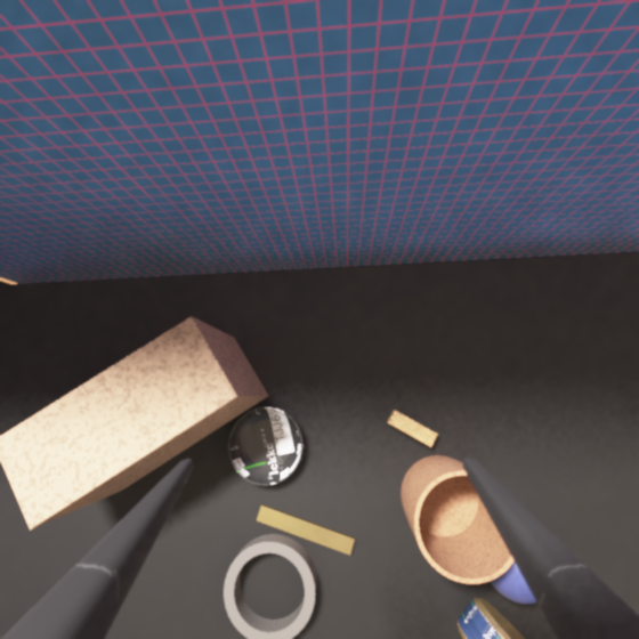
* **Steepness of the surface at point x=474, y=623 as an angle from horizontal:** 74 degrees
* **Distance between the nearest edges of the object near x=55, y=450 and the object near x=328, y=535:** 10.2 cm
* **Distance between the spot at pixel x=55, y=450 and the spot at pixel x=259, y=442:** 20.4 cm
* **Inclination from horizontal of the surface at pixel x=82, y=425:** 0 degrees
